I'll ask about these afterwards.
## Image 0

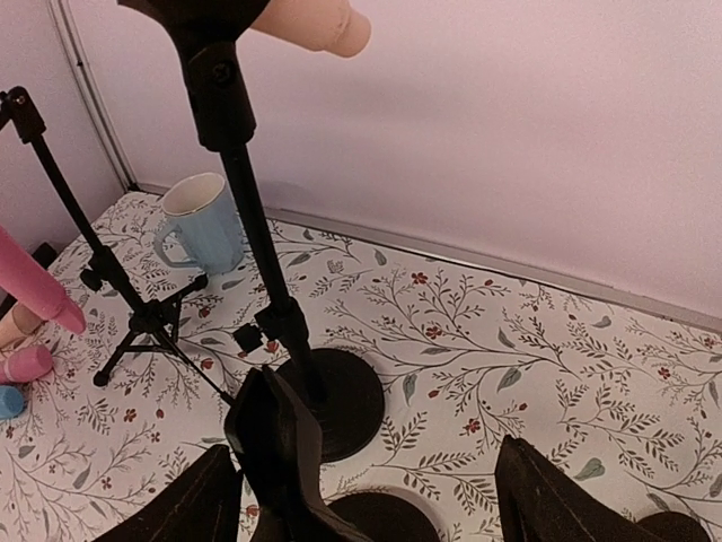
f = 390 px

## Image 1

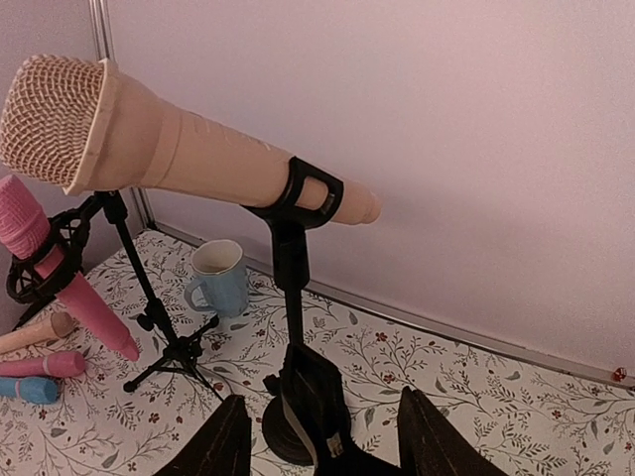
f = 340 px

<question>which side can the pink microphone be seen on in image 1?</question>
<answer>Left.</answer>
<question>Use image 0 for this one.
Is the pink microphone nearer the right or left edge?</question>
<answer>Left.</answer>
